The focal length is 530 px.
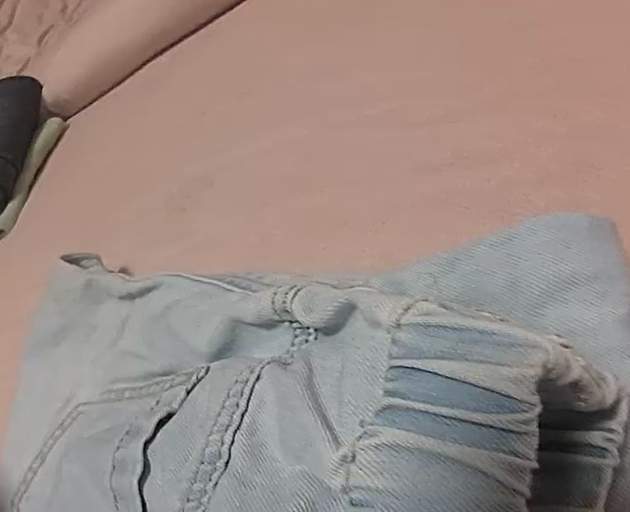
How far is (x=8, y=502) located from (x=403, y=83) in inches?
9.96

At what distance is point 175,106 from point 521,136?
11.54 inches

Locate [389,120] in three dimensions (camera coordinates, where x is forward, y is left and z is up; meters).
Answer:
(0.219, -0.031, 0.058)

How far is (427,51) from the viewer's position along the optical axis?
9.50 inches

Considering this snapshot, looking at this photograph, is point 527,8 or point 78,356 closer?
point 78,356

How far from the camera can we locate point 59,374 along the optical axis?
0.646 feet

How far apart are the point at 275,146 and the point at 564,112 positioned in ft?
0.452

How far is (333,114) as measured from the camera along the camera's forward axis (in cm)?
24.8

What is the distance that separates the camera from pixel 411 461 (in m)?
0.078

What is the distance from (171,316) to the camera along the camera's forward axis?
6.36 inches

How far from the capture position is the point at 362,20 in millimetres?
305

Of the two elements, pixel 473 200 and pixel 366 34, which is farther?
pixel 366 34

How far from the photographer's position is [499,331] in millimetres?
82

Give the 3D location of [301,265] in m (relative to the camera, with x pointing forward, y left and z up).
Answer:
(0.190, 0.005, -0.003)

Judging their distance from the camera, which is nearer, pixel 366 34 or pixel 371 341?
pixel 371 341

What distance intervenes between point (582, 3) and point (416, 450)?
0.738 ft

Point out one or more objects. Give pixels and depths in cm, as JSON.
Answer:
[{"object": "thick elastic waistband", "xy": [442, 491], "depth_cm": 7.4}]

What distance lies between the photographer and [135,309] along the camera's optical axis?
0.180 meters
